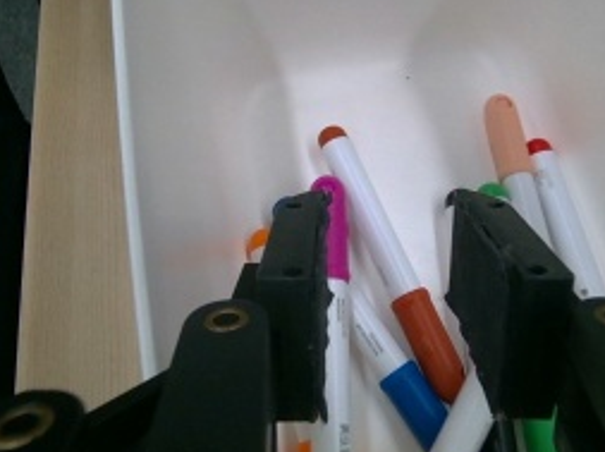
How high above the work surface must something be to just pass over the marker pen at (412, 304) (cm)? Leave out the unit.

2.2

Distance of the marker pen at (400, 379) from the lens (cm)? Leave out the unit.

20.0

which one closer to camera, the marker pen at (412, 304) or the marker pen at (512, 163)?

marker pen at (412, 304)

